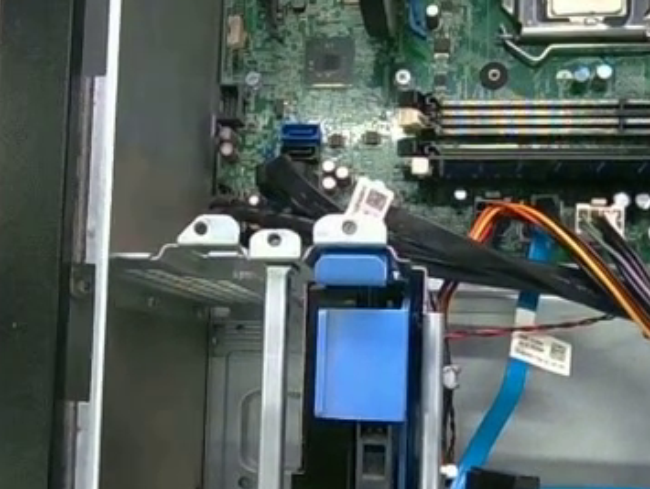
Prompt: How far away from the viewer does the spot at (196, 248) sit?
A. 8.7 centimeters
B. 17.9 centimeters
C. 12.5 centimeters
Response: B

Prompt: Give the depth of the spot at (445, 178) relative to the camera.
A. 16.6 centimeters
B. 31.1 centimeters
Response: B

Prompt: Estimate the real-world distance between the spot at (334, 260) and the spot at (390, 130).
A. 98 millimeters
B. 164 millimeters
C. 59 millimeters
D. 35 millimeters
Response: B

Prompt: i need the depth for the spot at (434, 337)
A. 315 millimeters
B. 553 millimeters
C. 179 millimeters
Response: C

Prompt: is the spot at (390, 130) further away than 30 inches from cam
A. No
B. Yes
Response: A

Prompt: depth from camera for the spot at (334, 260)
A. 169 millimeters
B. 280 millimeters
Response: A

